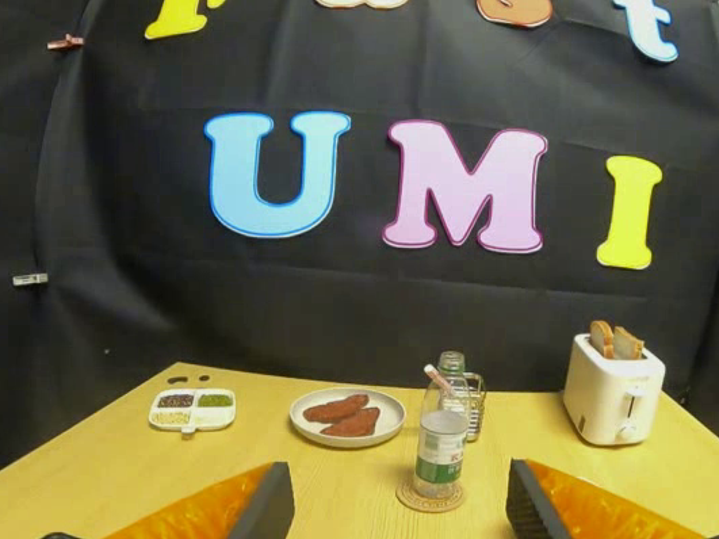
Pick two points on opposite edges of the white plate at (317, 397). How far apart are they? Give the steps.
Physical span ≈ 19.7 cm
Edges: (290, 417), (404, 417)
Span in the image = 404 - 290 = 114 px
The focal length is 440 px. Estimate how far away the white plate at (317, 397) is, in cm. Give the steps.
Depth = focal length · physical span / span in the image = 440 · 19.7 / 114 = 76.0 cm
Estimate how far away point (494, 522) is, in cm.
44.9
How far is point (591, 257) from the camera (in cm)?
93.4
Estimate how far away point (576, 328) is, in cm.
95.4
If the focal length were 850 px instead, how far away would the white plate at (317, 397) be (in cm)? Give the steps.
Depth = focal length · physical span / span in the image = 850 · 19.7 / 114 = 146.9 cm
